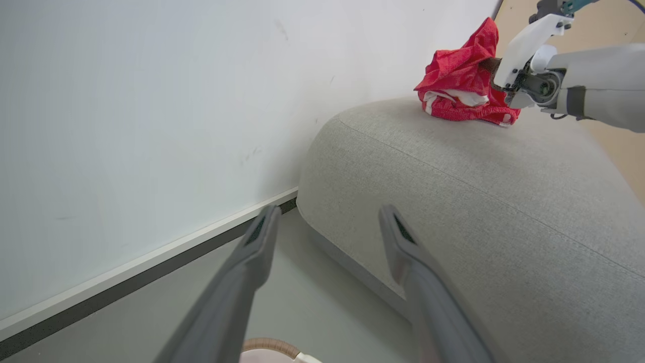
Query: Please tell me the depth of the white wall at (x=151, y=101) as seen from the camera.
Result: 32.9 cm from the camera.
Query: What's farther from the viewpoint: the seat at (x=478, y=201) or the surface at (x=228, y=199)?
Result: The surface at (x=228, y=199).
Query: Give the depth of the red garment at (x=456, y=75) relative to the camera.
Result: Estimated at 38.3 cm.
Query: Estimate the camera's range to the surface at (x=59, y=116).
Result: It's about 26.3 cm away.
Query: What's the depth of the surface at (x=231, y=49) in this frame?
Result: 37.5 cm.
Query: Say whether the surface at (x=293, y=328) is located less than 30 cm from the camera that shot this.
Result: No
